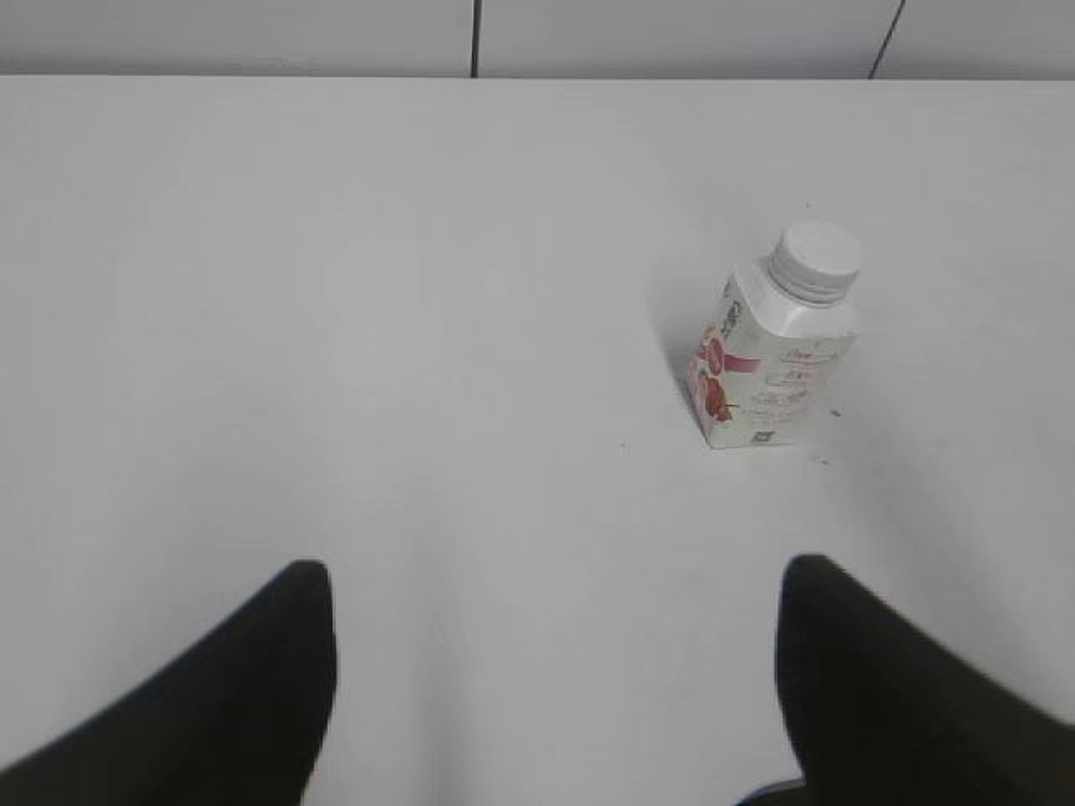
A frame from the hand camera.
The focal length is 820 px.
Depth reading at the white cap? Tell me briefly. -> Maybe 13.7 inches.
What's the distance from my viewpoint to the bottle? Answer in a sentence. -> The bottle sits about 14.3 inches away.
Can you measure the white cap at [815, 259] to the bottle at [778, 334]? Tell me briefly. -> 1.4 inches
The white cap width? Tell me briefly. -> Something like 1.3 inches.
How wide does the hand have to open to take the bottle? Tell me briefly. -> 2.3 inches wide.
